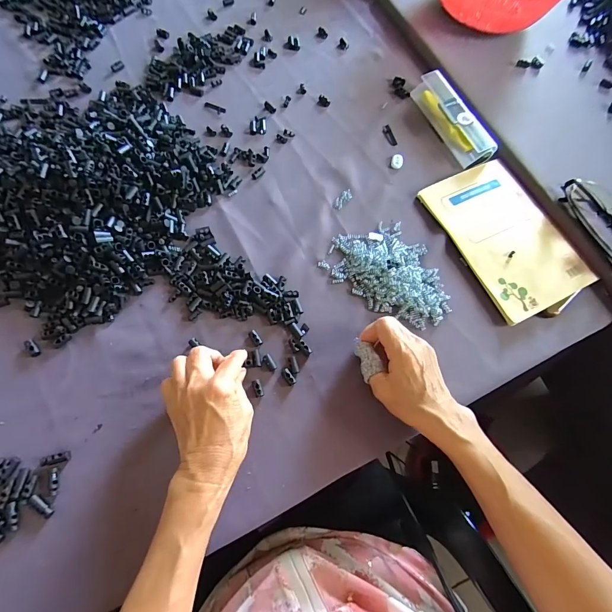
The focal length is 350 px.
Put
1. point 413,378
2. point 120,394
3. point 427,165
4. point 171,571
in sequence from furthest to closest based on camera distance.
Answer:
point 427,165 → point 120,394 → point 413,378 → point 171,571

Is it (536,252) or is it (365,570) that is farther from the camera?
(536,252)

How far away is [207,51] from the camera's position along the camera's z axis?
53.9 centimetres

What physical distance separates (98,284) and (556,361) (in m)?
0.714

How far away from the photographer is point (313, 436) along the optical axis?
0.358 meters

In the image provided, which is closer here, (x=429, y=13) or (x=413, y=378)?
(x=413, y=378)

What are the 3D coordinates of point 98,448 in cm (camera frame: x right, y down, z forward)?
(-20.4, 14.0, 34.1)

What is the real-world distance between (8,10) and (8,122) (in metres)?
0.246

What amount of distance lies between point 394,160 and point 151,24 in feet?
1.511

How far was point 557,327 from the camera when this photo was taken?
0.424 m

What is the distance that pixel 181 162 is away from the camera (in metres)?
0.441

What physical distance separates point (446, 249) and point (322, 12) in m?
0.492

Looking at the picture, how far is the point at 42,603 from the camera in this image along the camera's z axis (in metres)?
0.291

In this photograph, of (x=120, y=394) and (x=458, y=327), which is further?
(x=458, y=327)

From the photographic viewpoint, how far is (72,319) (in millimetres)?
378

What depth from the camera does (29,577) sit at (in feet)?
0.983

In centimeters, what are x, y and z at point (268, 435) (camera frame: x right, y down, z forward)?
(-3.9, 13.3, 35.7)

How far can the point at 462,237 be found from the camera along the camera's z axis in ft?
1.452

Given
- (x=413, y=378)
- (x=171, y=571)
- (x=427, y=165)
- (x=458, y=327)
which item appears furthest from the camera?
(x=427, y=165)

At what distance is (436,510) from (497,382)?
0.525ft

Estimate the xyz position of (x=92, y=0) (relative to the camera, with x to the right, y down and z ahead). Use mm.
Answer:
(-346, -496, 562)

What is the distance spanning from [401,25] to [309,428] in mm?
675

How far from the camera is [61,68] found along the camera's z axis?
1.681ft
